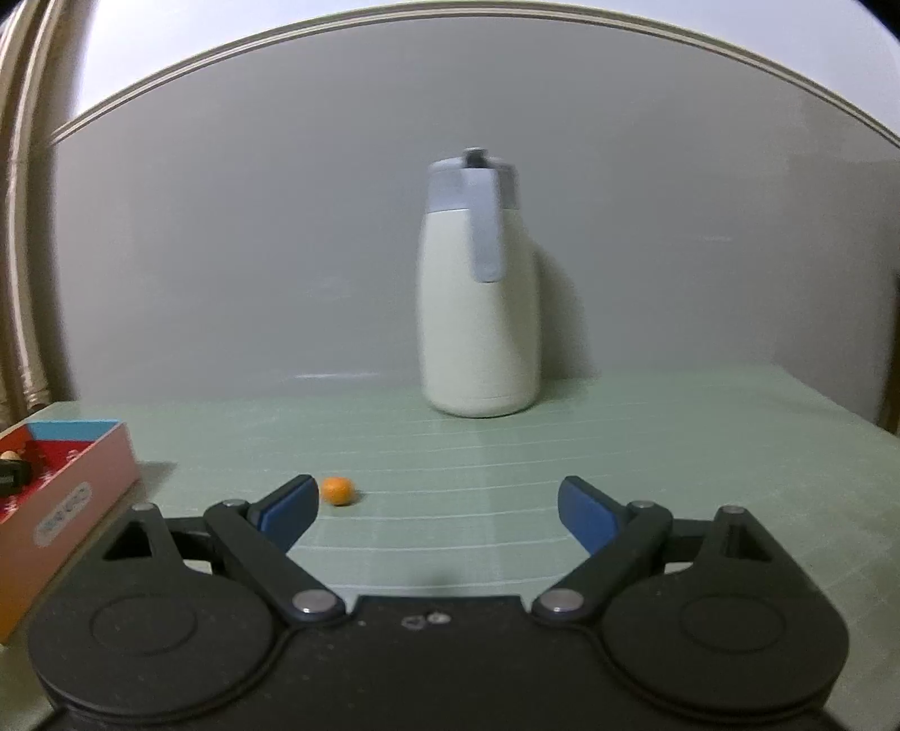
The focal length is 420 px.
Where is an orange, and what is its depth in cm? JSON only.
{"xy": [336, 491], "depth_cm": 29.2}
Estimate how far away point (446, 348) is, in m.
0.434
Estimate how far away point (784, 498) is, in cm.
23.5
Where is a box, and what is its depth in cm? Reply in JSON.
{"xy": [82, 463], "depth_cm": 24.1}
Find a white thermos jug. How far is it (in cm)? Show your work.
Pixel: (479, 328)
Edges: (418, 284), (537, 280)
Span in the image = sqrt((537 - 418)^2 + (284 - 280)^2) = 119 px
Real span: about 12.7 cm
Depth = focal length * real span / span in the image = 420 * 12.7 / 119 = 44.8 cm
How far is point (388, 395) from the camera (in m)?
0.542
